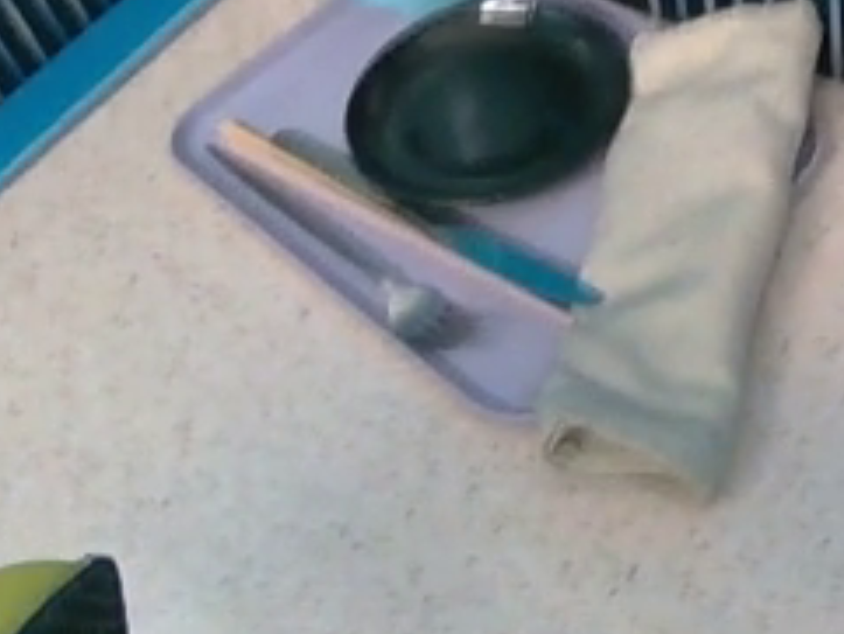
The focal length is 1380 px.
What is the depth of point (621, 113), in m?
0.684
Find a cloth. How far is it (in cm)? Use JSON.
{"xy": [642, 387], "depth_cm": 55.9}
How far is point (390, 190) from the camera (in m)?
0.682
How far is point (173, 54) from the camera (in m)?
0.822
